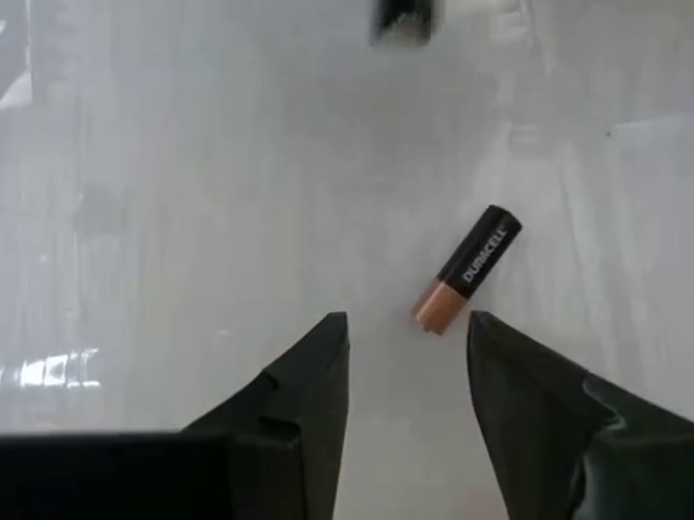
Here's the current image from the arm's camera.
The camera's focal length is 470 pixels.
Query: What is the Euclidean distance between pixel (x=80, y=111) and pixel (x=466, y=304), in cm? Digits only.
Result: 18.7
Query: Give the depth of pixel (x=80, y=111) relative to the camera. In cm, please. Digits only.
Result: 21.6
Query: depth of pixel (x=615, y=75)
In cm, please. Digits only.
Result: 16.9
